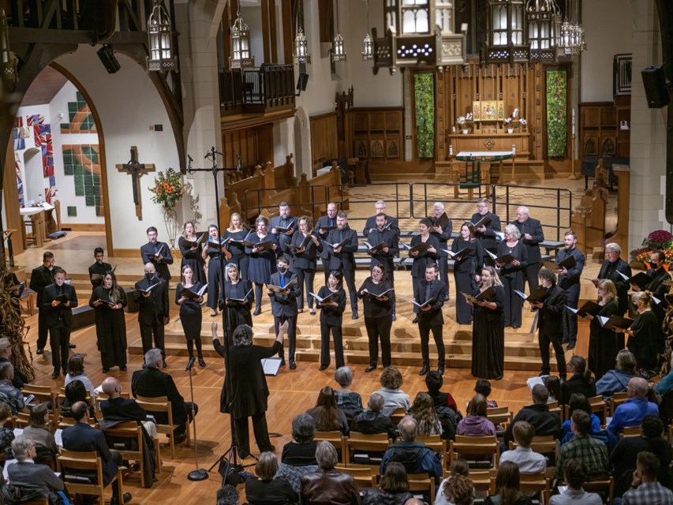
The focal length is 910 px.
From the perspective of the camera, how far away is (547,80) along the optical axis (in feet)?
88.7

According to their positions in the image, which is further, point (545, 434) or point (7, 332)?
point (7, 332)

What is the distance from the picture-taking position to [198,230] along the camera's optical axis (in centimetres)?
1782

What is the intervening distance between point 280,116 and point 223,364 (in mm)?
9311

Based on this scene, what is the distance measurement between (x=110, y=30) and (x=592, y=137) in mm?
16566

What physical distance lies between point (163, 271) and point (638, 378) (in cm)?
765

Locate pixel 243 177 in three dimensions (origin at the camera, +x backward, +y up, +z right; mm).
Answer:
(-21183, 1737, -2169)

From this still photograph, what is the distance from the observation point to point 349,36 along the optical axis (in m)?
28.4

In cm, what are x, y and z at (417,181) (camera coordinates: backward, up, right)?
(-2793, 219, 249)

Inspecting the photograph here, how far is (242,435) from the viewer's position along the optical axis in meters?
9.59

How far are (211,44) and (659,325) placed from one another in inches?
402

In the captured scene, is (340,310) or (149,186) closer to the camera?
(340,310)

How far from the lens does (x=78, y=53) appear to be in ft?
54.9

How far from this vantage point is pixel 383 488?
21.7 ft

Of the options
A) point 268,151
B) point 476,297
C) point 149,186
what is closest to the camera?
point 476,297

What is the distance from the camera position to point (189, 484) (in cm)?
928

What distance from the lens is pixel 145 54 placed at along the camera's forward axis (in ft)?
53.8

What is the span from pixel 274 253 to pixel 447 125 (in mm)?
15171

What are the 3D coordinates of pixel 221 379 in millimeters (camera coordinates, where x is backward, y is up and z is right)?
(-12489, -1750, -1582)

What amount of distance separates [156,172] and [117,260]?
6.31 ft

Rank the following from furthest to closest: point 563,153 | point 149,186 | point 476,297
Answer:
point 563,153 > point 149,186 > point 476,297

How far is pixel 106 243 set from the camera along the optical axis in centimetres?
1907

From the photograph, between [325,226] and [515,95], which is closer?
[325,226]
